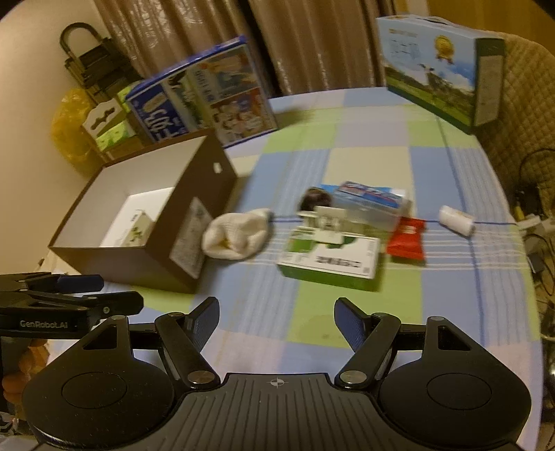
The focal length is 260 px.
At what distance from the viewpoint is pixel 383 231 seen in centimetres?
29.7

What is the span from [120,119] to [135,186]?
112.6cm

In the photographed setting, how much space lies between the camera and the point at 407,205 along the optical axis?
338 millimetres

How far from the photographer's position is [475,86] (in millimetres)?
294

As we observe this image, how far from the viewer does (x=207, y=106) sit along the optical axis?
48.0cm

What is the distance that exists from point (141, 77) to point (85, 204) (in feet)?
5.829

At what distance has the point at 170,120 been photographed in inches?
19.19

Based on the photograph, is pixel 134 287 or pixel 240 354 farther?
pixel 134 287

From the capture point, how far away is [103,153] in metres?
1.251

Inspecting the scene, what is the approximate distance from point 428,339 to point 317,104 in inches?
25.02

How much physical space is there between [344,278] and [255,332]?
0.400 feet

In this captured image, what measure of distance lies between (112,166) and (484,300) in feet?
2.410

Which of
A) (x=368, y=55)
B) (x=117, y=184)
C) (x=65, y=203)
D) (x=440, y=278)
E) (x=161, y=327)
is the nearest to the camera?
(x=161, y=327)

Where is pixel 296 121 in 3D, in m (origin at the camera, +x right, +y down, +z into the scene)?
(0.041, -0.275, 0.559)

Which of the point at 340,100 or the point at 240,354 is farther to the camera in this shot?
the point at 340,100

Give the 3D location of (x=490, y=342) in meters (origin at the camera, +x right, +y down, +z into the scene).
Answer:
(0.229, 0.112, 0.193)

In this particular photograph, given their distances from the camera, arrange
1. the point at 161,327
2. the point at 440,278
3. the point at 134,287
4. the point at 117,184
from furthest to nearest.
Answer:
1. the point at 117,184
2. the point at 134,287
3. the point at 440,278
4. the point at 161,327

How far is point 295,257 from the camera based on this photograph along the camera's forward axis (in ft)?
1.009

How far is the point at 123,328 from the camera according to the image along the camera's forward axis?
0.073m

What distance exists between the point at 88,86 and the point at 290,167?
1.800m

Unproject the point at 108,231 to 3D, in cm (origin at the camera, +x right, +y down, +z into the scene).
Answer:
(-41.2, -1.9, 53.3)

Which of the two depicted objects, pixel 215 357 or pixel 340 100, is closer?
pixel 215 357

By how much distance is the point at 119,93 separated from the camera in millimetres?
1206
